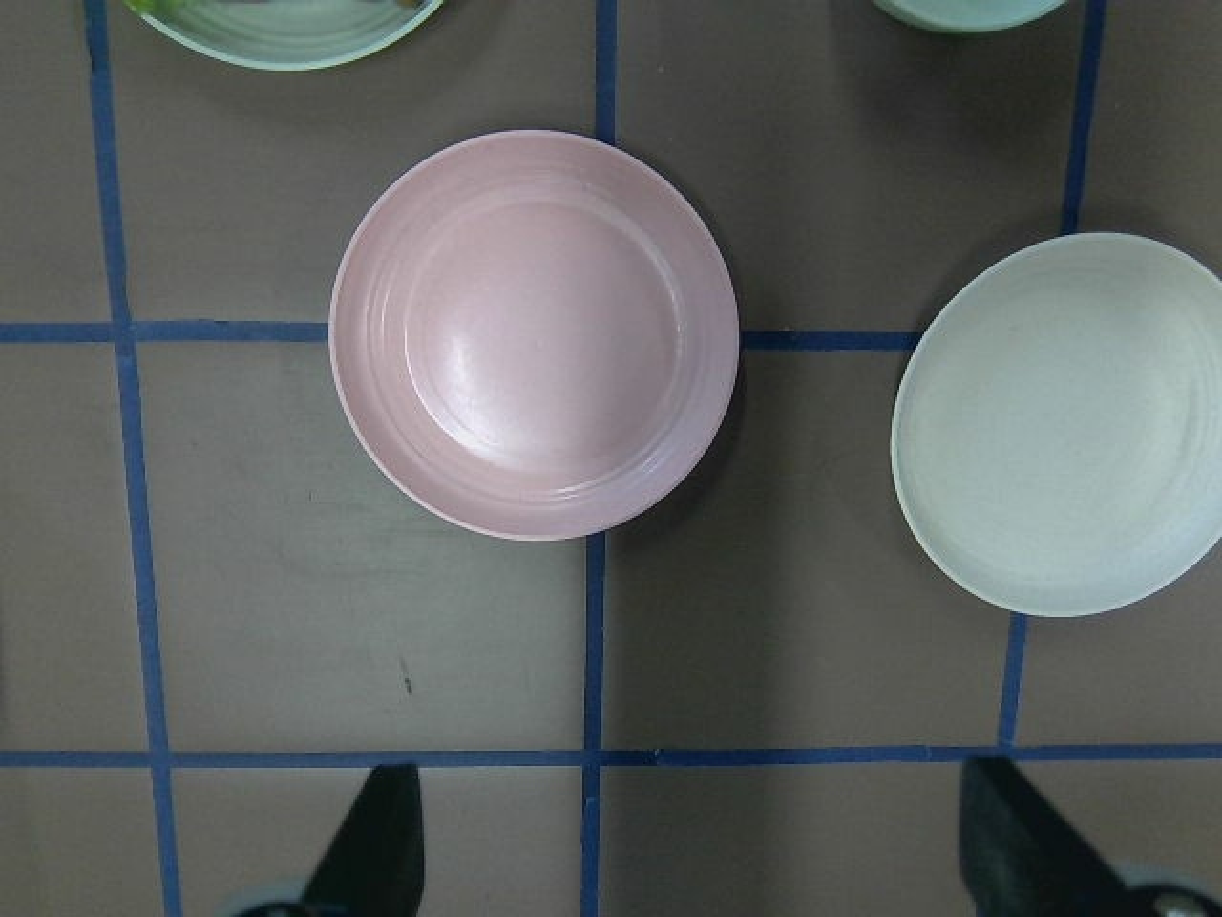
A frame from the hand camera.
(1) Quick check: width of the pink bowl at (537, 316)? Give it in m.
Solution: 0.202 m
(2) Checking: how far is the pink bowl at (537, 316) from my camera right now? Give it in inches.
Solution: 17.9 in
